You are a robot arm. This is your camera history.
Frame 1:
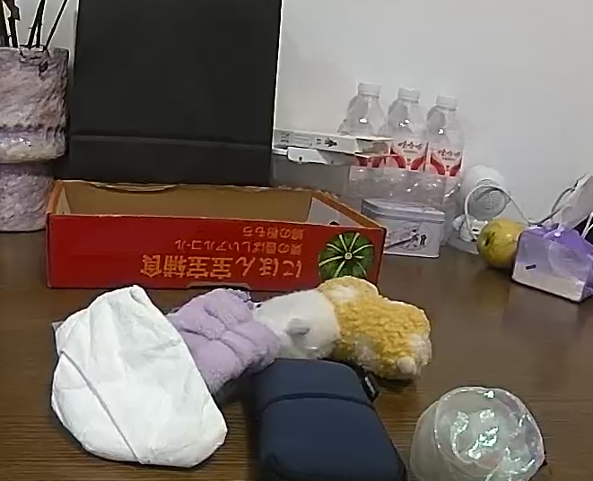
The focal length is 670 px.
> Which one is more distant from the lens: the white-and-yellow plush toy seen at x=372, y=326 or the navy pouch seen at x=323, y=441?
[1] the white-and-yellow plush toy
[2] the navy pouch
[1] the white-and-yellow plush toy
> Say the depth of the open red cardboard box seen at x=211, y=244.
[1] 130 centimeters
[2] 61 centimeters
[2] 61 centimeters
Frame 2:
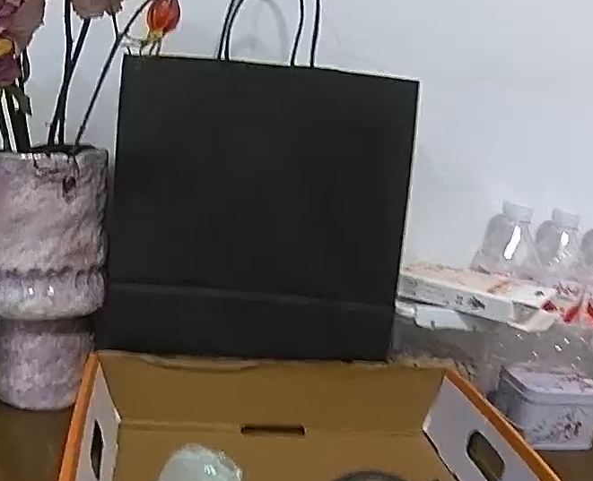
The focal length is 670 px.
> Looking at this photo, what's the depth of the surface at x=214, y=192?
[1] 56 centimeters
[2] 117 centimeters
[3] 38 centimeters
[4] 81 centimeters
[1] 56 centimeters
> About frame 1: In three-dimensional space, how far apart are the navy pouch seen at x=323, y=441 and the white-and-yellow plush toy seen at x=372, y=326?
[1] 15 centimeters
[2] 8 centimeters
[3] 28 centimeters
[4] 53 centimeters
[1] 15 centimeters
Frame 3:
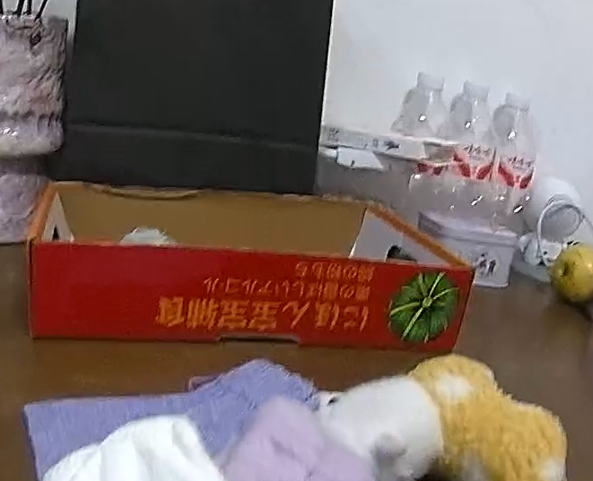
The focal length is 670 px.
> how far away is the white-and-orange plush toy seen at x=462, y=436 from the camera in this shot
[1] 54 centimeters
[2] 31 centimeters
[2] 31 centimeters
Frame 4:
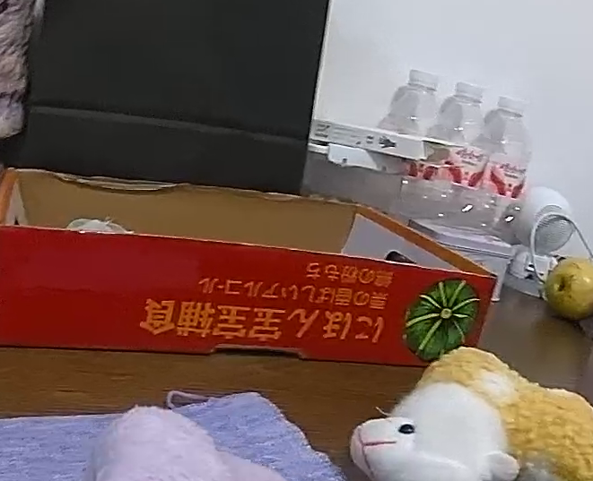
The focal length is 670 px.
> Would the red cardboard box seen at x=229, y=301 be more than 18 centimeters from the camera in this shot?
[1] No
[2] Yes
[2] Yes
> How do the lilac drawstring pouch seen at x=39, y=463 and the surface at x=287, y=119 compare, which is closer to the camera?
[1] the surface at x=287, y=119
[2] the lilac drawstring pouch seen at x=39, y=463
[2] the lilac drawstring pouch seen at x=39, y=463
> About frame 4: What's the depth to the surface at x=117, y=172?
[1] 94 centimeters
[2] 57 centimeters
[2] 57 centimeters
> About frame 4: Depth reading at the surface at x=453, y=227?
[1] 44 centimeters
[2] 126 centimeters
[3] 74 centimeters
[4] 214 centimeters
[3] 74 centimeters
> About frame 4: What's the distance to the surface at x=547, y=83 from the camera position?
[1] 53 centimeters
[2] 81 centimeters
[2] 81 centimeters
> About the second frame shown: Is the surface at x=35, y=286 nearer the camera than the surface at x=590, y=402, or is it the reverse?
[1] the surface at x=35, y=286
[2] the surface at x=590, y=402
[1] the surface at x=35, y=286
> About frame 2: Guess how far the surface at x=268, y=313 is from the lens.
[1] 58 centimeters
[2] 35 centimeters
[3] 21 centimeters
[1] 58 centimeters
